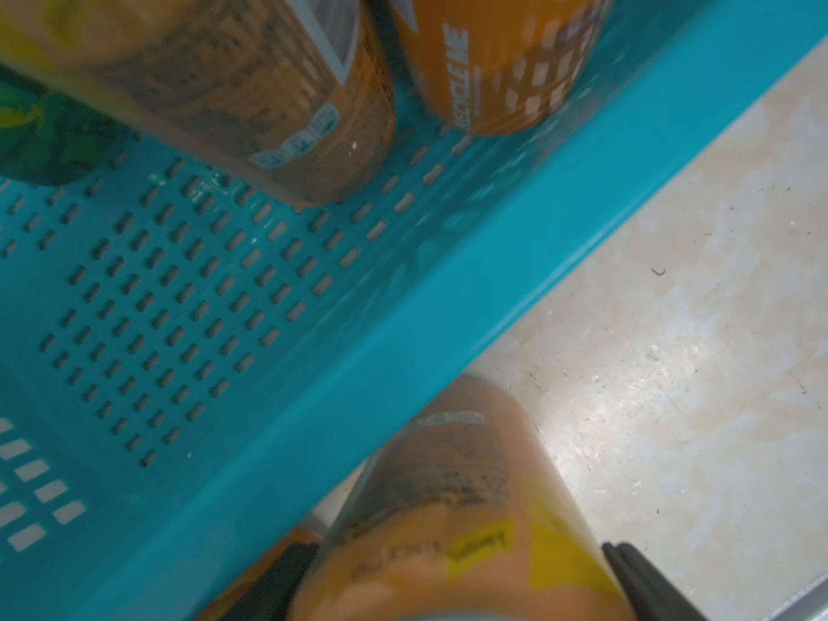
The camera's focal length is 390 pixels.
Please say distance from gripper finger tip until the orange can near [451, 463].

3.0 cm

